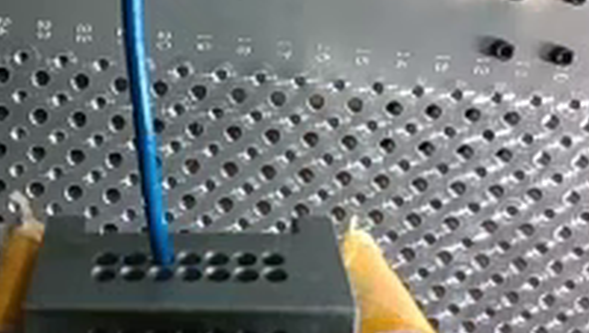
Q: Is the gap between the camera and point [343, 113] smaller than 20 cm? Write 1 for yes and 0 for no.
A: 0
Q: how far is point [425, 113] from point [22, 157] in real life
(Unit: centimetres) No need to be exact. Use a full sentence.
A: The distance separating point [22, 157] and point [425, 113] is roughly 21 cm.
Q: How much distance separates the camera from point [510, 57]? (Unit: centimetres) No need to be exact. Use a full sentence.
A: The distance between the lens and point [510, 57] is 45 cm.
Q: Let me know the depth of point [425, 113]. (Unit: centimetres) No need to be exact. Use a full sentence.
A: Point [425, 113] appears at a camera distance of 47 cm.
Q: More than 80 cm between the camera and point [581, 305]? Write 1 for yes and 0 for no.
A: 0
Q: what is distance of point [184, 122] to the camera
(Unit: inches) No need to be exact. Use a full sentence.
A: The estimated depth of point [184, 122] from the camera is 18 in.
